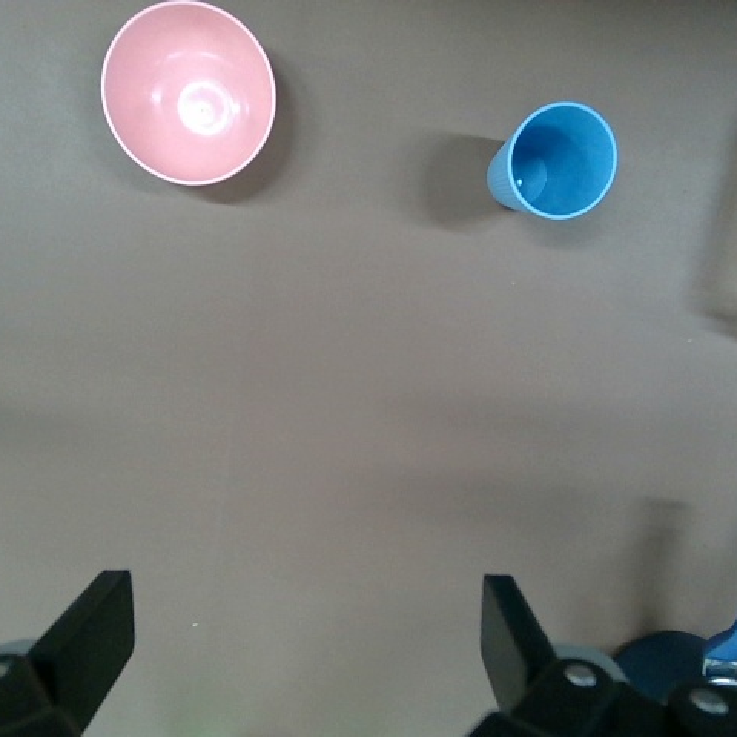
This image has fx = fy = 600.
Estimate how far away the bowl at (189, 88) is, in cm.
47.5
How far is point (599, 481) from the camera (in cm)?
61.3
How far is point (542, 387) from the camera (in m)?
0.59
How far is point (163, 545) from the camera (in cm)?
60.0
